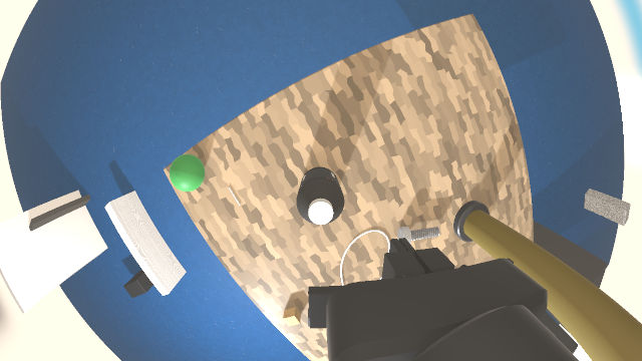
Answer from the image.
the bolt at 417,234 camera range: 16.0 in
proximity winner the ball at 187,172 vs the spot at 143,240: the ball at 187,172
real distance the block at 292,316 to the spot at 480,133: 21.7 in
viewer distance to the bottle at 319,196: 11.5 in
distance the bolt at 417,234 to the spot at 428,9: 59.7 in
